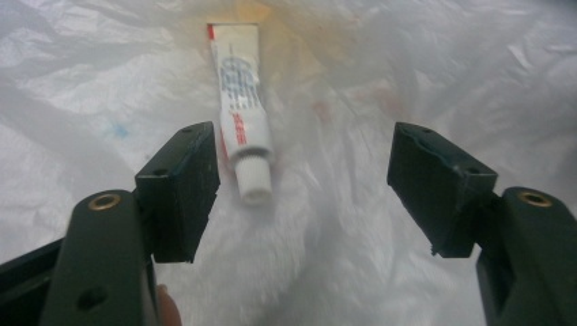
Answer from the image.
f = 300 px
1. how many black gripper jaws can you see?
two
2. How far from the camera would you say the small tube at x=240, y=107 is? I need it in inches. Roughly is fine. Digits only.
6
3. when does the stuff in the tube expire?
Can't tell the expiry date from this photo.
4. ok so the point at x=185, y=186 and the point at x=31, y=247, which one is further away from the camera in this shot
point at x=31, y=247
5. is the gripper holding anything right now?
no, jaws are open and empty
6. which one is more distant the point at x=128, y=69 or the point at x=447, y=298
point at x=128, y=69
